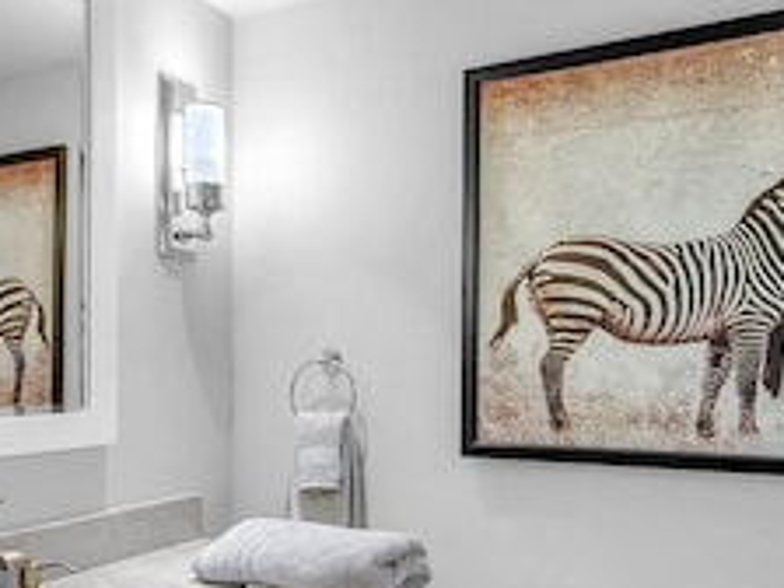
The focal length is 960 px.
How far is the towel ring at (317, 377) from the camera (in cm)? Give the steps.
Edge pixels: (286, 391), (357, 390)
Real size ≈ 16.1 cm
Size in the image = √((357 − 286)² + (391 − 390)²) = 71 px
Distance = focal length × real size / size in the image = 960 × 16.1 / 71 = 217.7 cm
